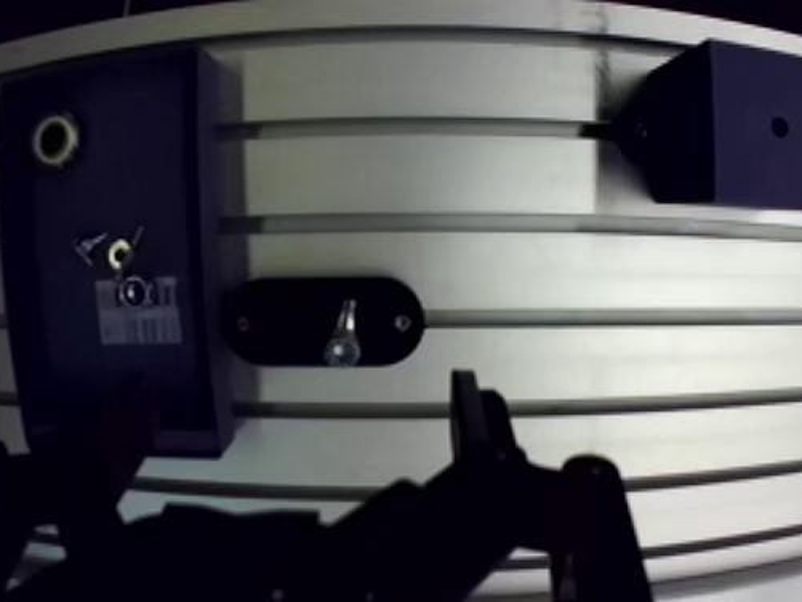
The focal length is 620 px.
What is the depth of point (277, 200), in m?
0.309
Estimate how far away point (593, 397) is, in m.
0.327
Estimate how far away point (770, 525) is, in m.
0.343
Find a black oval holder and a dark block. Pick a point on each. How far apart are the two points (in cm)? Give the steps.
Black oval holder: pixel (284, 309), depth ≈ 30.9 cm
Dark block: pixel (724, 125), depth ≈ 23.3 cm
Difference in the image plane ≈ 21.6 cm
Depth difference = 30.9 − 23.3 = 7.6 cm
Straight-line distance = √(difference in the image plane² + depth difference²) = √(21.6² + 7.6²) = 22.9 cm
